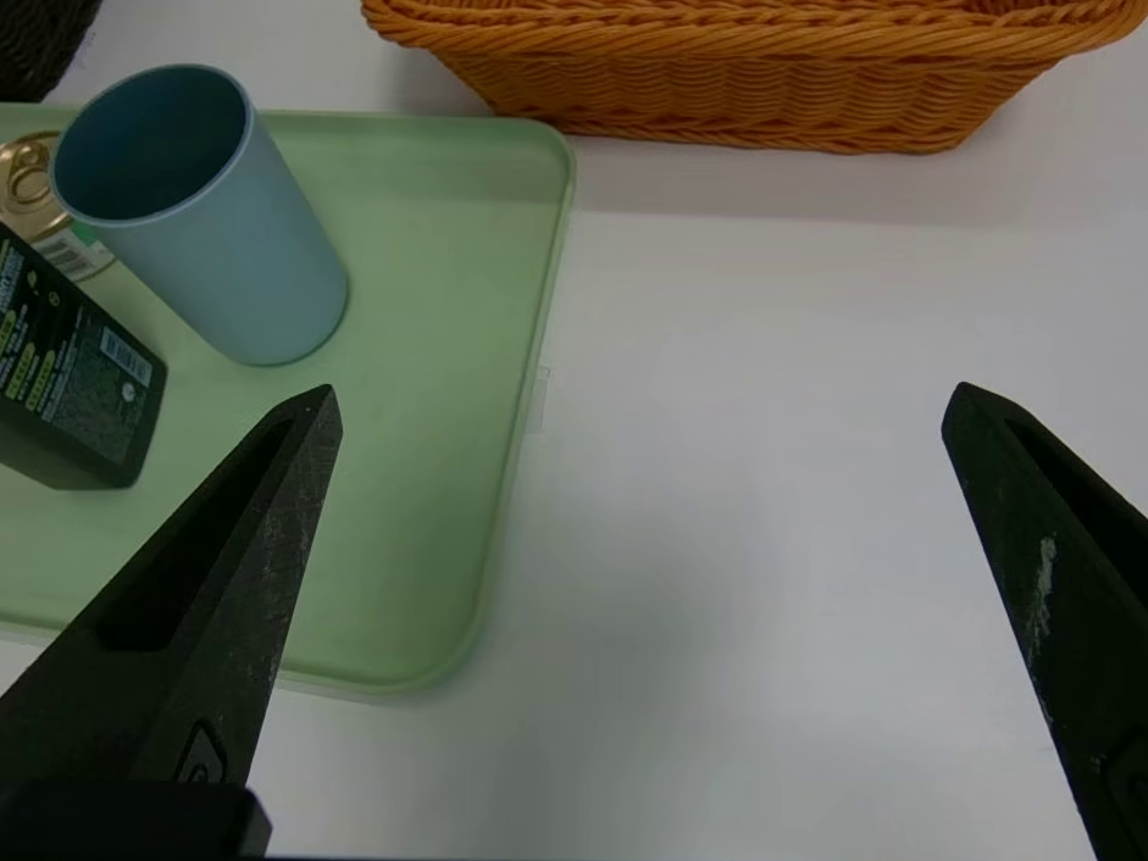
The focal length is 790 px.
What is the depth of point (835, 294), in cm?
33.2
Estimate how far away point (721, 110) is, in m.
0.35
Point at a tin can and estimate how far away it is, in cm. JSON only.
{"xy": [9, 196], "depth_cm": 36.3}
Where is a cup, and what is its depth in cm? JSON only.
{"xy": [171, 178], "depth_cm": 30.8}
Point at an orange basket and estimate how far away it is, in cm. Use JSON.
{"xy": [794, 75], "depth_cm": 30.9}
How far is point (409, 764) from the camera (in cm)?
27.4
